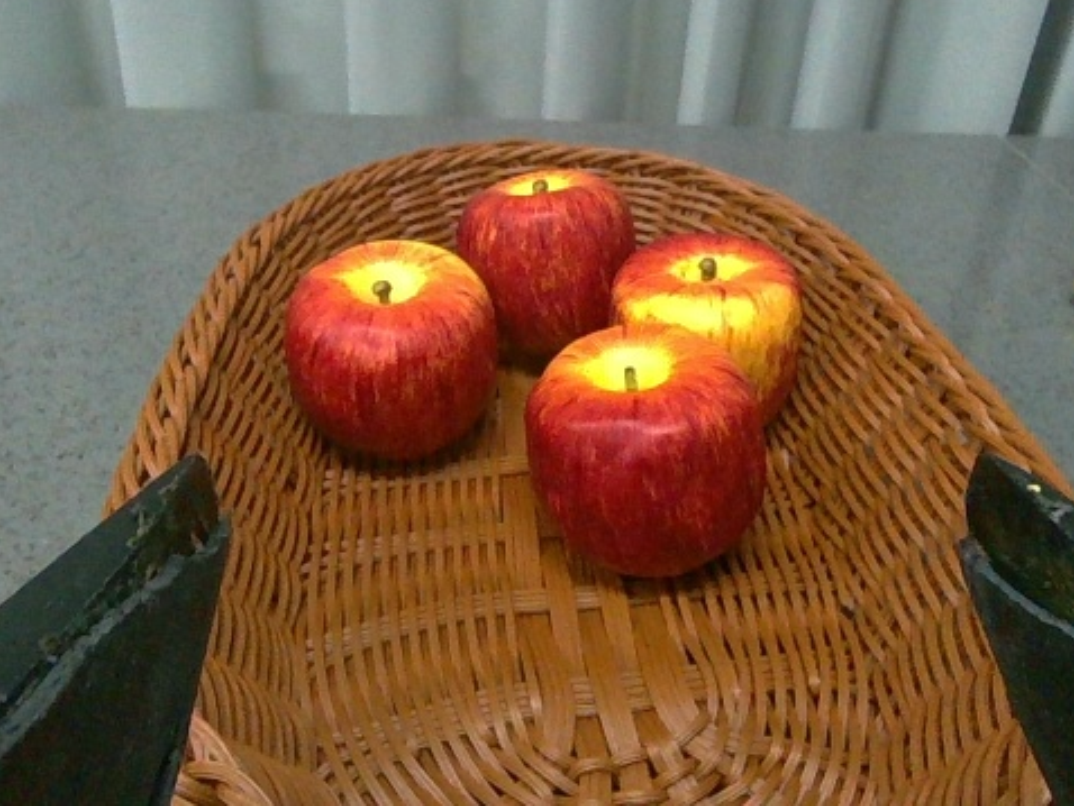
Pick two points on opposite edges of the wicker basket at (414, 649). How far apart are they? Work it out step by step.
True span ≈ 23.9 cm
Edges: (115, 473), (1059, 473)
Apparent span = 1059 - 115 = 944 px
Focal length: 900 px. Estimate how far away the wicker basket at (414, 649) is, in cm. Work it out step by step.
Depth = focal length × true span / apparent span = 900 × 23.9 / 944 = 22.8 cm
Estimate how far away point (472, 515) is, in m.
0.29
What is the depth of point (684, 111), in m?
0.66
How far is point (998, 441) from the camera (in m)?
0.24
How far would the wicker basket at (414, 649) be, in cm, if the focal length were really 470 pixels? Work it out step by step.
Depth = focal length × true span / apparent span = 470 × 23.9 / 944 = 11.9 cm
